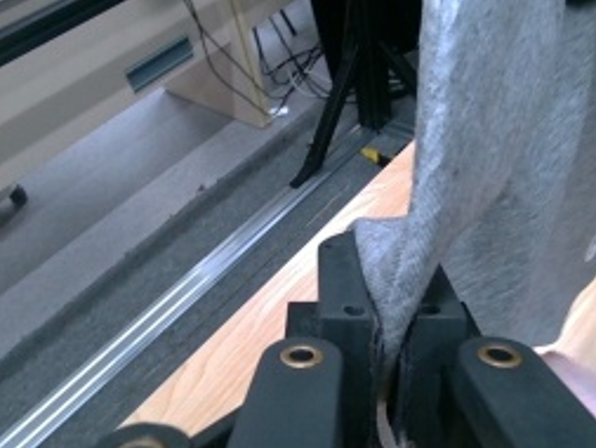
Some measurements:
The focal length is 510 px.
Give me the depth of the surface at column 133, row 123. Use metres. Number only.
1.91
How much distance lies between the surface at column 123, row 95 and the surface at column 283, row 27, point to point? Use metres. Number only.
1.03
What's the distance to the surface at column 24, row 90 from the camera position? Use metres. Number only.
1.17
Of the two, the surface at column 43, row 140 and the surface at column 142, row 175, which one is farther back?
surface at column 142, row 175
